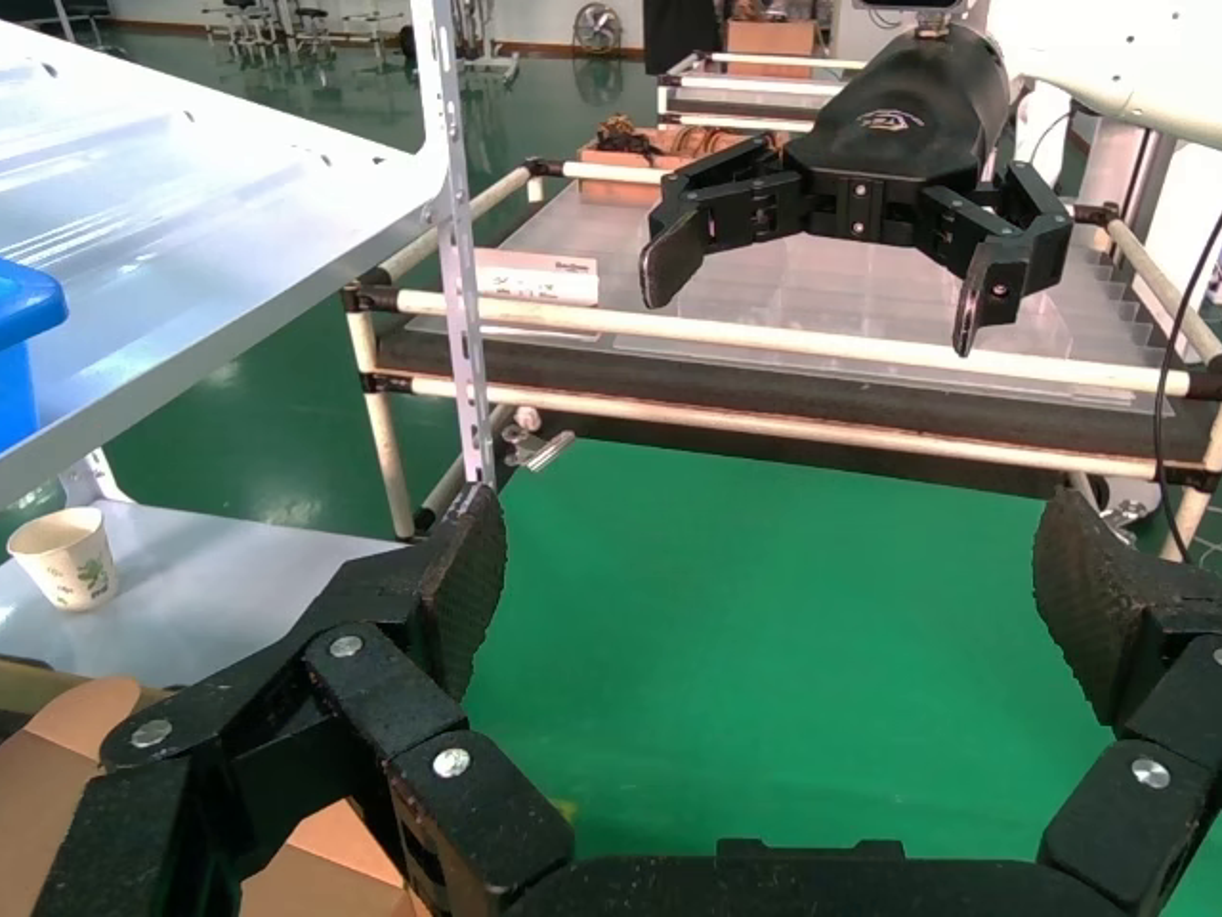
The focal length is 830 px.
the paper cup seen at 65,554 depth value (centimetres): 72.4
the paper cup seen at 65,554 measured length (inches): 3.7
